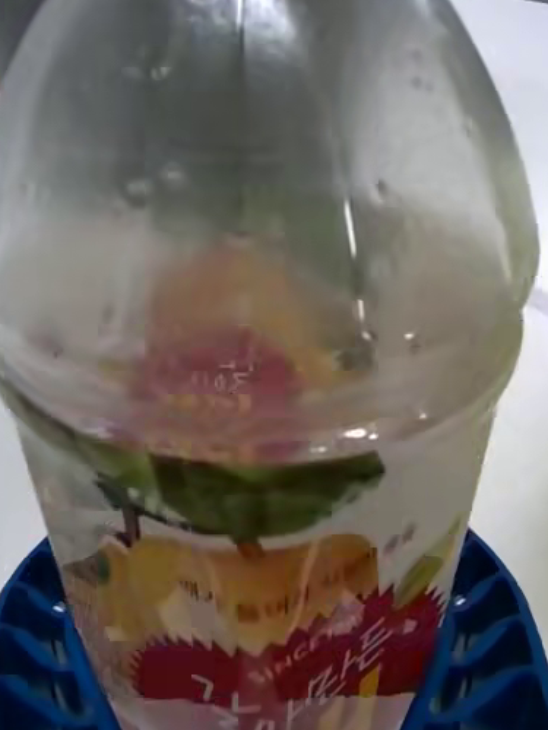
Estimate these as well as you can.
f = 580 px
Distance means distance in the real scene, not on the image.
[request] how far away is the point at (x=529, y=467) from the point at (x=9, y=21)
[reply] 10 in
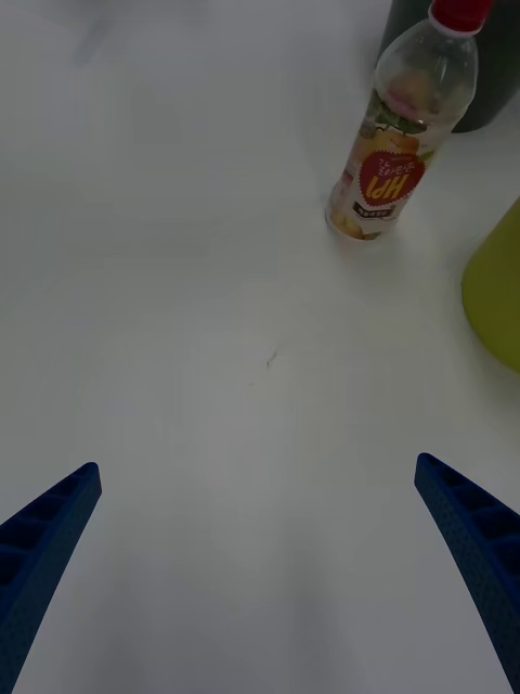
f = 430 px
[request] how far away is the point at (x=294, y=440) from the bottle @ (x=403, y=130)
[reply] 9 in
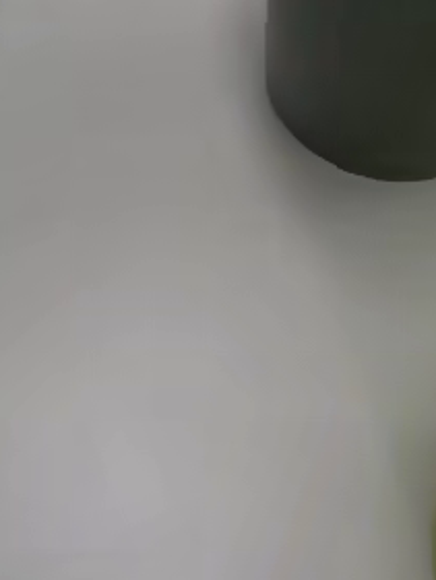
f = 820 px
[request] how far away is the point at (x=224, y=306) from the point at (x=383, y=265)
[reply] 4 in
